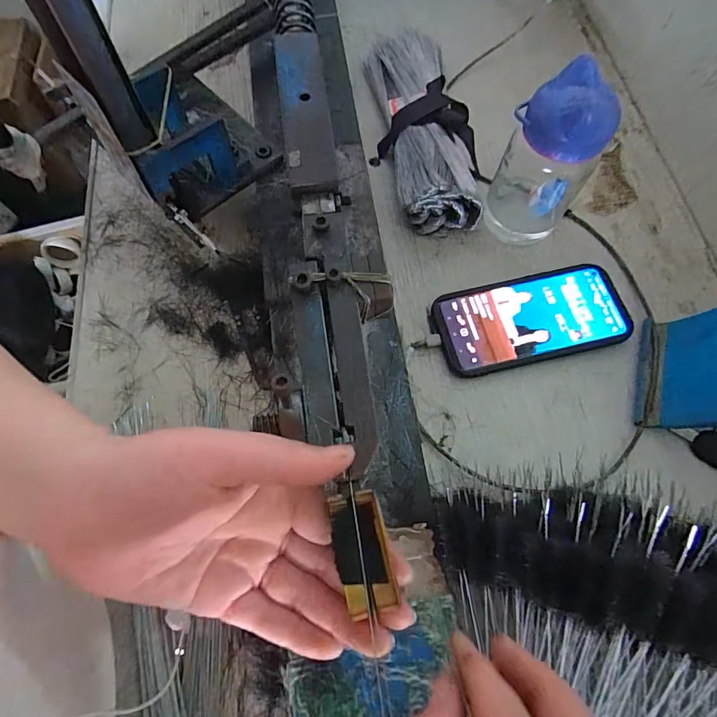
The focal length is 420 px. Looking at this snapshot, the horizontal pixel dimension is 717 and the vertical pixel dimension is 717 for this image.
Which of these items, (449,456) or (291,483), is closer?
(291,483)

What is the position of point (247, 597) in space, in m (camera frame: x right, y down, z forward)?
(-0.051, 0.109, 0.192)

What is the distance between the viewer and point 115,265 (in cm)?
40.9

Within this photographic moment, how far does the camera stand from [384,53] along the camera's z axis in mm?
456

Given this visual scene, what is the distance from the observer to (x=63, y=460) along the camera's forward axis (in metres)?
0.17

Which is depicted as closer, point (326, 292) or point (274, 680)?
point (326, 292)

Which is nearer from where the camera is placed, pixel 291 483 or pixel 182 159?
pixel 291 483

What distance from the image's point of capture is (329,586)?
19.3 centimetres

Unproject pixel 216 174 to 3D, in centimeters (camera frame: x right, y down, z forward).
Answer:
(-11.8, -15.2, 34.9)

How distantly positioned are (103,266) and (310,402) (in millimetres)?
328

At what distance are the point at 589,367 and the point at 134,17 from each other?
2.492 ft

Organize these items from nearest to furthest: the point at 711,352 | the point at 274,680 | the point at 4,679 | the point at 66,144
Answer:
1. the point at 4,679
2. the point at 274,680
3. the point at 711,352
4. the point at 66,144

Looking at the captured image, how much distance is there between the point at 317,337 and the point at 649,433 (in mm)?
300

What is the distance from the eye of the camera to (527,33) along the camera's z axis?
19.35 inches

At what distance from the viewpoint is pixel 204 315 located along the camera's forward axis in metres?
0.39

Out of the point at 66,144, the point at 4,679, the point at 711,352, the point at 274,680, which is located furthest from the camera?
the point at 66,144

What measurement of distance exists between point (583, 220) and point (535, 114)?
14.9cm

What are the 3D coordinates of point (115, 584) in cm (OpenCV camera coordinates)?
(-10.1, 9.4, 17.5)

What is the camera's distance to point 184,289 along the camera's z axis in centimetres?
39.6

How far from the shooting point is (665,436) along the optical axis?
343 millimetres

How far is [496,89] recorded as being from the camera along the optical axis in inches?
20.36

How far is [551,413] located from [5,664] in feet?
1.19

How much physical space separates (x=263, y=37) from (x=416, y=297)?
1.049ft
